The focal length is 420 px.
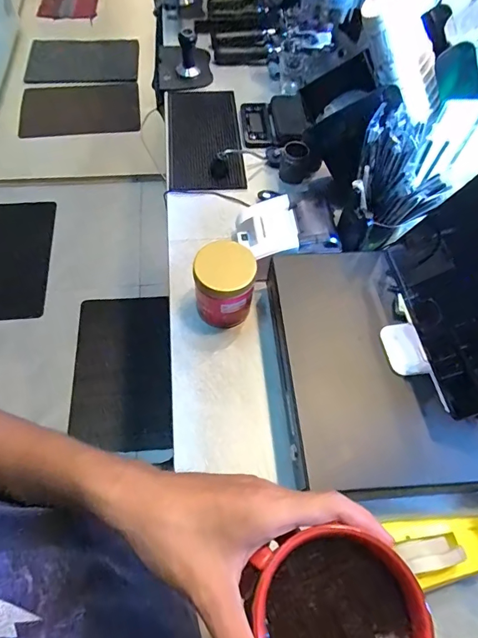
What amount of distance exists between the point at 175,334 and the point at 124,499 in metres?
0.419

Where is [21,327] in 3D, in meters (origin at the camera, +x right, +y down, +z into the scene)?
(-0.870, 0.036, 1.656)

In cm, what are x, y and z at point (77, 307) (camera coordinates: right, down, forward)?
(-66.1, -4.5, 170.1)

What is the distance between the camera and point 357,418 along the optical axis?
0.537 metres

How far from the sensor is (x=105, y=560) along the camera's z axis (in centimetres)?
33.0

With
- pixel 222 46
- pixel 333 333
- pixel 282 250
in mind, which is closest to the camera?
pixel 333 333

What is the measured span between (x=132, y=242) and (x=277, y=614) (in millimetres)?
1822

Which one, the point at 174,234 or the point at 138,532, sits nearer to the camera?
the point at 138,532

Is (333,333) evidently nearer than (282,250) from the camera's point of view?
Yes

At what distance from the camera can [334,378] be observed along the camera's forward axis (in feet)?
1.843

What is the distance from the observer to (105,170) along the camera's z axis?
1999 mm

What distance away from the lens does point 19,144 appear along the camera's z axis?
198.8 cm

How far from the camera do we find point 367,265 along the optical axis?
61.9 centimetres

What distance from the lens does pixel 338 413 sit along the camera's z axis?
1.792 ft

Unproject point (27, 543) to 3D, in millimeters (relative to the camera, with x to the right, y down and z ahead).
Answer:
(-130, 137, 254)

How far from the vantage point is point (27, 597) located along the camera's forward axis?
23.4cm

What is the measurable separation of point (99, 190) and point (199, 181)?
4.423ft

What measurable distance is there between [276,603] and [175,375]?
414 mm

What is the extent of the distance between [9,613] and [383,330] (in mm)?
486

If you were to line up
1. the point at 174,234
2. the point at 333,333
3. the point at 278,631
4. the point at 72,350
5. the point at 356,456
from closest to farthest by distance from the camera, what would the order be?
the point at 278,631
the point at 356,456
the point at 333,333
the point at 174,234
the point at 72,350

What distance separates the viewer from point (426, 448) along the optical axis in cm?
49.1

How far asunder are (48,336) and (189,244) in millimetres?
1217

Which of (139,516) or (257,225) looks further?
(257,225)
